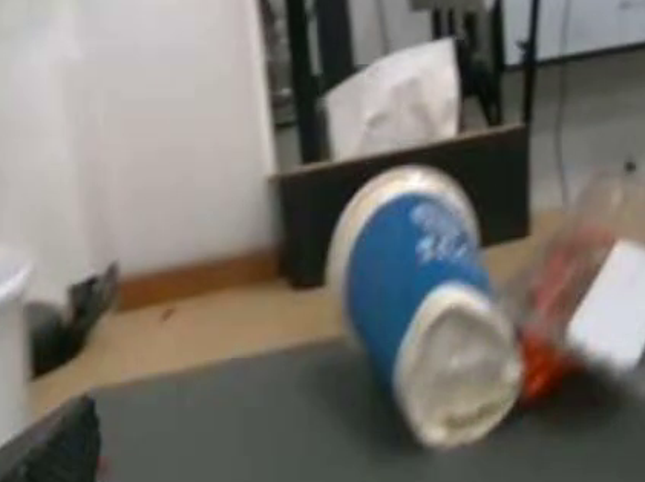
What distance is there between the blue-and-white paper cup at (428, 289) and the point at (225, 84) (inches)?
14.9 inches
How far away from the viewer does the point at (108, 224) sit (inches)?
26.7 inches
What's the z-distance of the point at (595, 17) from the camera (inches)?
102.2 inches
Please report the distance between the lens and the blue-and-white paper cup at (428, 289). [inches]
13.2 inches
